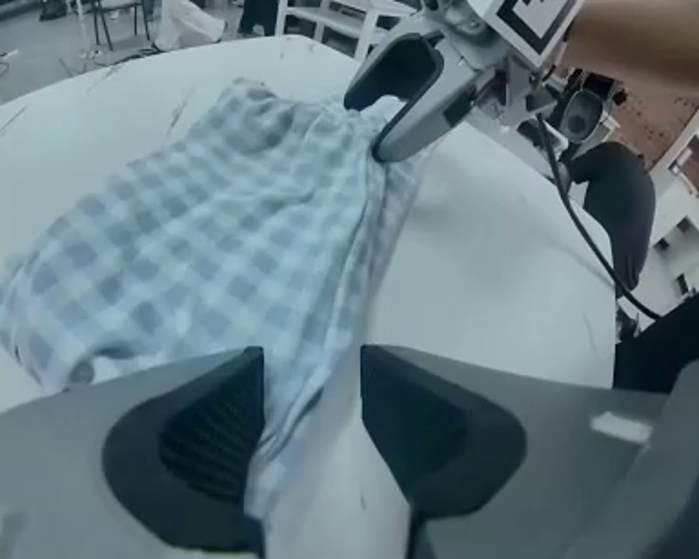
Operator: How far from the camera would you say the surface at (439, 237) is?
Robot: The surface at (439, 237) sits about 8.8 in away.
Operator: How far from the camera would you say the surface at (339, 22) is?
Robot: The surface at (339, 22) sits about 49.6 in away.
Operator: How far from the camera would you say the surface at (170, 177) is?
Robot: The surface at (170, 177) sits about 5.7 in away.
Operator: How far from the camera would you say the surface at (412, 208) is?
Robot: The surface at (412, 208) sits about 9.1 in away.
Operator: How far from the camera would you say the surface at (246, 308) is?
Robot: The surface at (246, 308) sits about 5.4 in away.
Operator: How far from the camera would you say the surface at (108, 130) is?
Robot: The surface at (108, 130) sits about 6.8 in away.
